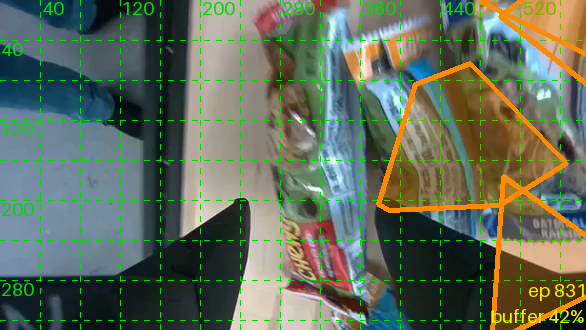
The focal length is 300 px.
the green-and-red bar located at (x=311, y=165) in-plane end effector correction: Left: 0.3 cm, then up: 1.5 cm
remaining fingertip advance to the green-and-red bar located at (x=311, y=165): 0.8 cm
